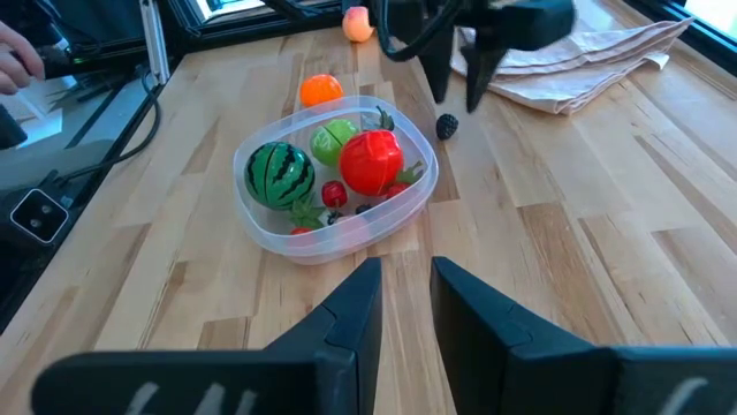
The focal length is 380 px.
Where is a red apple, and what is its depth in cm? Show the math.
Position in the image: (371, 160)
Edge pixels: (350, 186), (394, 134)
Apparent span = √((394 − 350)² + (186 − 134)²) = 68 px
True span ≈ 5.7 cm
Depth = focal length × true span ÷ apparent span = 380 × 5.7 ÷ 68 = 31.9 cm
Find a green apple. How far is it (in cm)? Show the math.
Position in the image: (334, 137)
Edge pixels: (320, 161), (342, 119)
Apparent span = √((342 − 320)² + (161 − 119)²) = 47 px
True span ≈ 4.4 cm
Depth = focal length × true span ÷ apparent span = 380 × 4.4 ÷ 47 = 35.6 cm
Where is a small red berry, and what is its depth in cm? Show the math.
Position in the image: (334, 193)
Edge pixels: (329, 181), (338, 207)
Apparent span = √((338 − 329)² + (207 − 181)²) = 28 px
True span ≈ 2.4 cm
Depth = focal length × true span ÷ apparent span = 380 × 2.4 ÷ 28 = 32.6 cm
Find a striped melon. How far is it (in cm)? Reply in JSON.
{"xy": [280, 171], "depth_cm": 30.3}
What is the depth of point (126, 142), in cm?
47.8
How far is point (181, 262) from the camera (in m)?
0.33
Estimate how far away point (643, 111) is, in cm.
37.6
